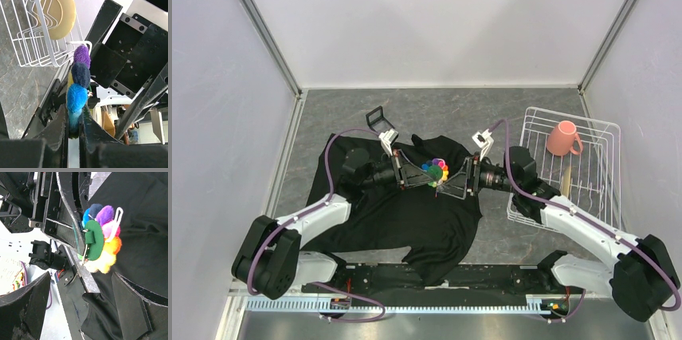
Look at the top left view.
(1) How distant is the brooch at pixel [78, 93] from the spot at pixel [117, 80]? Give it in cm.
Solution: 15.0 cm.
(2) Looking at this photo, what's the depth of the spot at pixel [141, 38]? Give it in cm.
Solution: 21.1 cm.
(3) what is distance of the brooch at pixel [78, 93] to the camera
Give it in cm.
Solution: 10.4 cm.
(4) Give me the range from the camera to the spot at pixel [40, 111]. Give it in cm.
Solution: 49.3 cm.
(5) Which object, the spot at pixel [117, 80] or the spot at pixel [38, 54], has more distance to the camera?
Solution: The spot at pixel [38, 54].
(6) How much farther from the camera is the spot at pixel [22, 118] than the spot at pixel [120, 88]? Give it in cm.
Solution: 17.0 cm.
